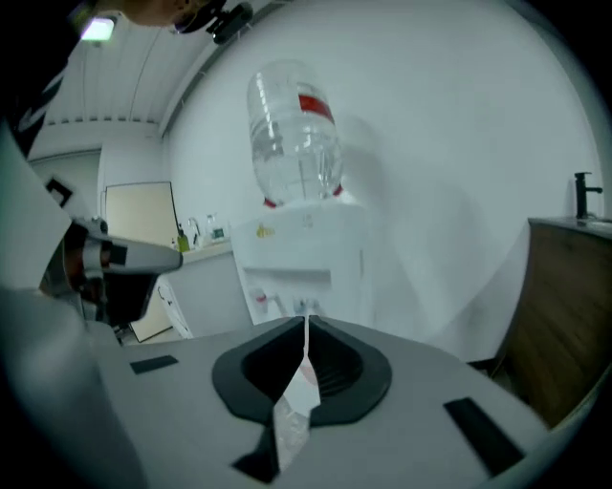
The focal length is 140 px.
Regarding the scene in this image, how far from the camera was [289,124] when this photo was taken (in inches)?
10.74

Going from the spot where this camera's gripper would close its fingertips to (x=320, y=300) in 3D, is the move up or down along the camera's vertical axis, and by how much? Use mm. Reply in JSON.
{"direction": "down", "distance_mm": 52}

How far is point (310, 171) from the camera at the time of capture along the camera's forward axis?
29.4cm

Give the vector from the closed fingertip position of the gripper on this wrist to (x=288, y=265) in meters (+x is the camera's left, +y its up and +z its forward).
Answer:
(0.026, 0.015, 0.144)

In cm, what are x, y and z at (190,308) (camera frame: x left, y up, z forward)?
(56.0, -31.1, 55.2)

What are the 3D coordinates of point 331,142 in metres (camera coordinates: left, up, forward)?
(-0.057, 0.235, 0.294)

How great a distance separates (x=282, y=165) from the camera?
0.974 ft

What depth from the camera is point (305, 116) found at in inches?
10.51

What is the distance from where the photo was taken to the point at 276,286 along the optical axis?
0.306 metres

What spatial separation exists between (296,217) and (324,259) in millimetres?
77

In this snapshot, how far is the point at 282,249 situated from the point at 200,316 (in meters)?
0.692

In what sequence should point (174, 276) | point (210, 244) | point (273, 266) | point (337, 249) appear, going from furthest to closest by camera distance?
1. point (210, 244)
2. point (174, 276)
3. point (273, 266)
4. point (337, 249)

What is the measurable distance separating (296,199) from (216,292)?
0.670 metres

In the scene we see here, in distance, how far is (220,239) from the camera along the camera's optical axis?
73.2 centimetres

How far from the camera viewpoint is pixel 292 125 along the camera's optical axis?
0.273 m

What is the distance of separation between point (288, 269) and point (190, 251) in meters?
0.613

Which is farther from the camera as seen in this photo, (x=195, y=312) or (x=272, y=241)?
(x=195, y=312)

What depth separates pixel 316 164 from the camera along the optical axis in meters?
0.292

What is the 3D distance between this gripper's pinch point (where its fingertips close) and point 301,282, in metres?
0.163

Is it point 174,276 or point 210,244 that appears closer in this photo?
point 174,276

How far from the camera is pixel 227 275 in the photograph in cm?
71.1

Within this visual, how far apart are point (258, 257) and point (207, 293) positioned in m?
0.568

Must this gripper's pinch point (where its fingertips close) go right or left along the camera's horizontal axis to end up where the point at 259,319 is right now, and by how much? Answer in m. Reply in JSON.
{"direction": "left", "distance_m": 0.126}

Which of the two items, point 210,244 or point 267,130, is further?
point 210,244

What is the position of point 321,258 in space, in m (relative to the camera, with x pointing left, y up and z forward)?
(-0.022, -0.022, 0.216)

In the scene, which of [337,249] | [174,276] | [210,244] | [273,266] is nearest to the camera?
[337,249]

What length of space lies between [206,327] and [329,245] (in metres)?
0.801
